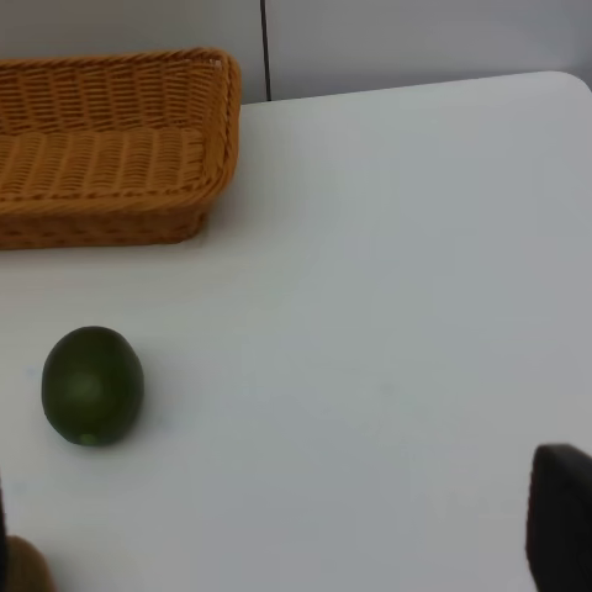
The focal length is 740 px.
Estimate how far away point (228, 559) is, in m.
0.383
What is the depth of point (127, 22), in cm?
63.1
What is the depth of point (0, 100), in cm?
63.5
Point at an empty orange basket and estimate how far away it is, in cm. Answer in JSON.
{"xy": [46, 153], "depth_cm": 64.2}
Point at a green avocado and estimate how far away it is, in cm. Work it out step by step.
Pixel: (91, 384)
Edge pixels: (92, 327), (92, 445)
Size in pixels = 445 − 327 = 118 px
Actual size ≈ 7.0 cm
Distance = focal length × actual size ÷ size in pixels = 740 × 7.0 ÷ 118 = 43.9 cm
